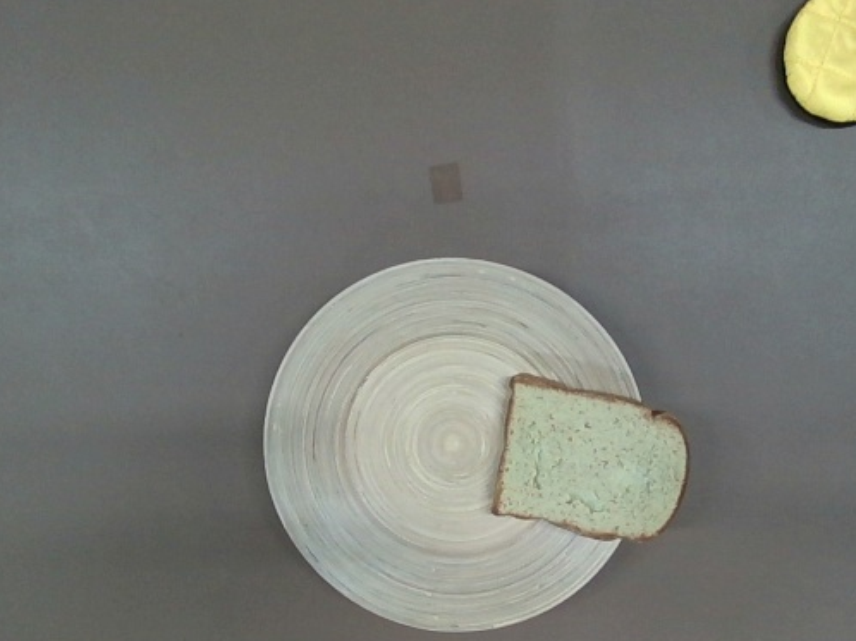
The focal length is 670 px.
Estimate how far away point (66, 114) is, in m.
0.526
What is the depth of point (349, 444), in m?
0.554
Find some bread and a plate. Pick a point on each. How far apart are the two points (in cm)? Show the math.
Bread: pixel (592, 463), depth ~ 50.9 cm
Plate: pixel (385, 411), depth ~ 55.2 cm
Difference across the image ~ 16.7 cm
Depth difference = 55.2 - 50.9 = 4.3 cm
Total distance = sqrt(difference across the image**2 + depth difference**2) = sqrt(16.7**2 + 4.3**2) = 17.2 cm
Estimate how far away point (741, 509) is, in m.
0.564
